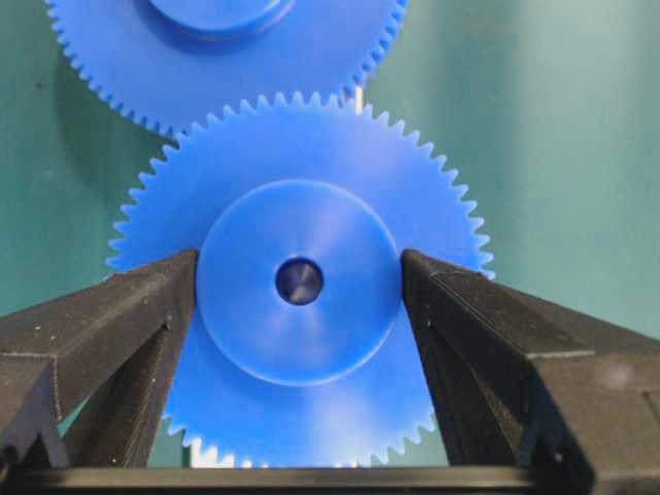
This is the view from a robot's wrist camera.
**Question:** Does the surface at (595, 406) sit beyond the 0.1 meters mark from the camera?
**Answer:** No.

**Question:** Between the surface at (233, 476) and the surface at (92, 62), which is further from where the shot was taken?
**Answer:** surface at (92, 62)

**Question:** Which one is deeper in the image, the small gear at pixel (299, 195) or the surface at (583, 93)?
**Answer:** surface at (583, 93)

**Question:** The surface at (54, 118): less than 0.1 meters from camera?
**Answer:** No.

